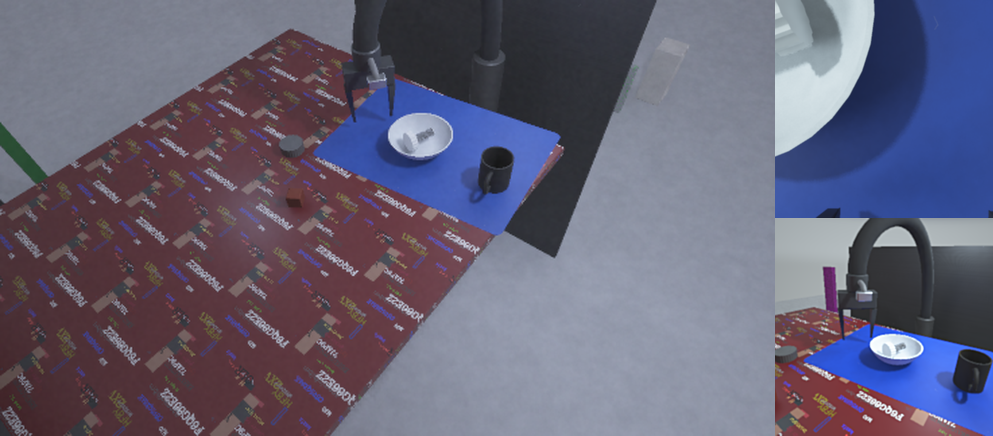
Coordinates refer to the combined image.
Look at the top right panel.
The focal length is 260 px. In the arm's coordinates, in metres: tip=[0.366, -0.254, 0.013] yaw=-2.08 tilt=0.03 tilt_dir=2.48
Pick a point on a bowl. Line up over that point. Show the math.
Bowl: at (779, 90)
Spot straight below the gripper: (912, 197)
Gap right in the picture ≈ -0.084 m
Gap up in the picture ≈ 0.070 m
Picture right, in the arm's axes = (cos(yaw), sin(yaw)) = (cos(-2.08), sin(-2.08)) = (-0.487, -0.873)
Picture up, in the arm's axes = (-sin(yaw), cos(yaw)) = (0.873, -0.487)
Move = gap right × picture right + gap up × picture up = -0.084 × (-0.487, -0.873) + 0.070 × (0.873, -0.487) = (0.102, 0.039) m
New position = tip + move = (0.366, -0.254) + (0.102, 0.039) = (0.468, -0.215) m
Length of the move = √(0.102² + 0.039²) = 0.109 m
Lined up to begin with (within 0.02 m)? 0.109 ≥ 0.02, so no
